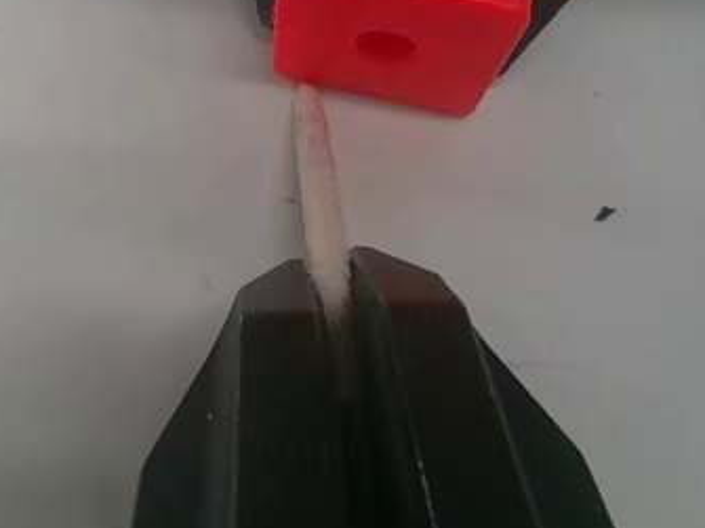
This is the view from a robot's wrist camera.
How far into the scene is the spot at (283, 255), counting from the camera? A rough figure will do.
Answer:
11 cm.
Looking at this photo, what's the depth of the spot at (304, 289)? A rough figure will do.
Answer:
9 cm.
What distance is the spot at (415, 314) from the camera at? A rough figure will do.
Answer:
8 cm.
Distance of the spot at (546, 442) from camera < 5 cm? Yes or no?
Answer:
No.
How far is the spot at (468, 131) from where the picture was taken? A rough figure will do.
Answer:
12 cm.
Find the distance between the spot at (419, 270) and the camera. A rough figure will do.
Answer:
9 cm.
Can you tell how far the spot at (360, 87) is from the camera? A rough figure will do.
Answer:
11 cm.
